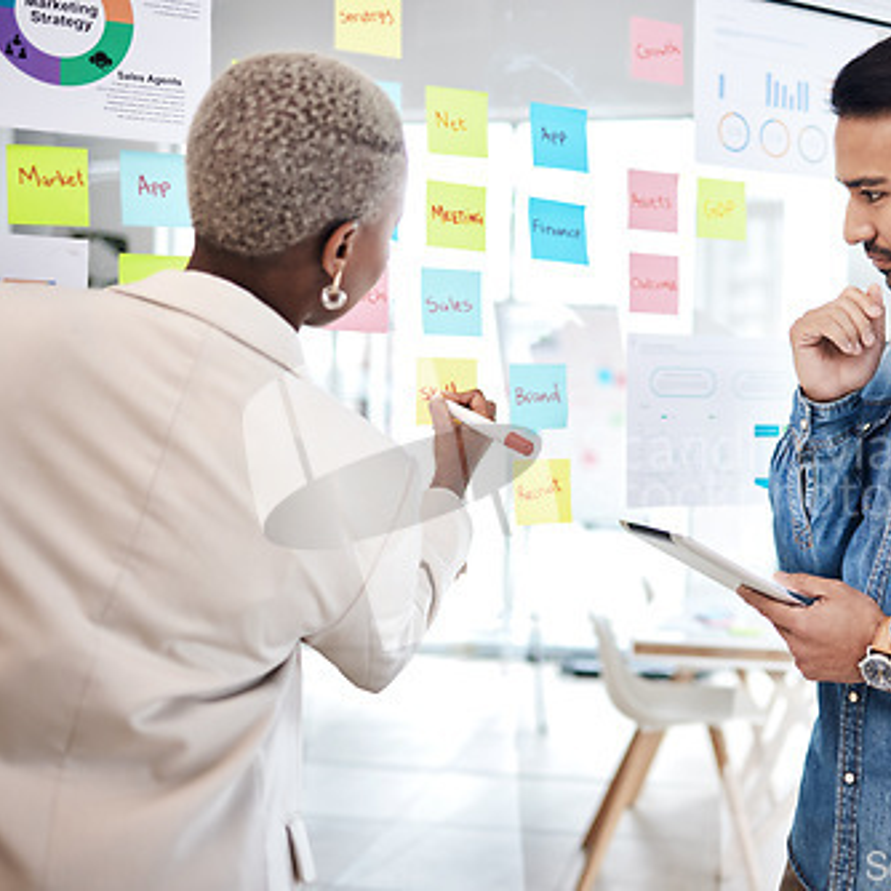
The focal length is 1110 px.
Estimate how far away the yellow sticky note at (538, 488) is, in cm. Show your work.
Edges: (541, 459), (541, 525)
True span ~ 13.3 cm
Span in pixels = 525 - 459 = 66 px
Distance = focal length * true span / span in pixels = 1110 * 13.3 / 66 = 223.7 cm
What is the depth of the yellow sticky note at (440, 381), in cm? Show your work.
Edges: (427, 356), (427, 424)
True span ~ 12.8 cm
Span in pixels = 424 - 356 = 68 px
Distance = focal length * true span / span in pixels = 1110 * 12.8 / 68 = 208.9 cm
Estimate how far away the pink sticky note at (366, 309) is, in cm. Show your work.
Edges: (327, 328), (388, 272)
True span ~ 14.7 cm
Span in pixels = sqrt((388 - 327)**2 + (328 - 272)**2) = 83 px
Distance = focal length * true span / span in pixels = 1110 * 14.7 / 83 = 196.6 cm
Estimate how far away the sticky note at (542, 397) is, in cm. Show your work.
Edges: (537, 363), (537, 430)
True span ~ 13.4 cm
Span in pixels = 430 - 363 = 67 px
Distance = focal length * true span / span in pixels = 1110 * 13.4 / 67 = 222.0 cm
